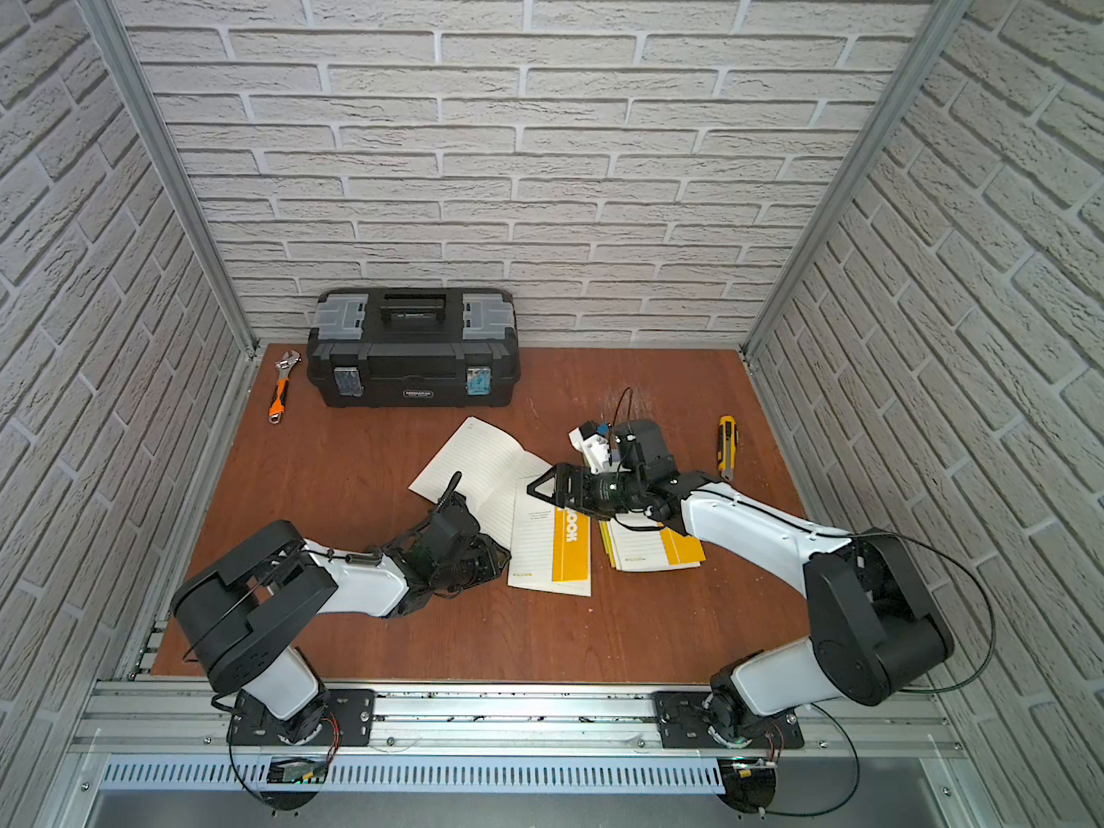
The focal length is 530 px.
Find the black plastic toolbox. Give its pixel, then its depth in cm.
(368, 347), 98.0 cm
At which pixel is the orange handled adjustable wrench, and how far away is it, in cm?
(278, 400), 110.9 cm
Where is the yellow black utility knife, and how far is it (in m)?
(727, 425), 1.074 m
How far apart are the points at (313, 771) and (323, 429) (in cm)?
58.6
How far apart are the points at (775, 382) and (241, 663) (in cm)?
117.6
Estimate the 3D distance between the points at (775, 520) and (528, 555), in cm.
43.1
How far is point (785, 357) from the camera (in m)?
1.154
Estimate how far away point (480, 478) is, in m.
0.985
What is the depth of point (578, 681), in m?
0.791
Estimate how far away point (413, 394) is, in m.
1.062
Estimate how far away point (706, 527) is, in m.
0.616
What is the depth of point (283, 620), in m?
0.453
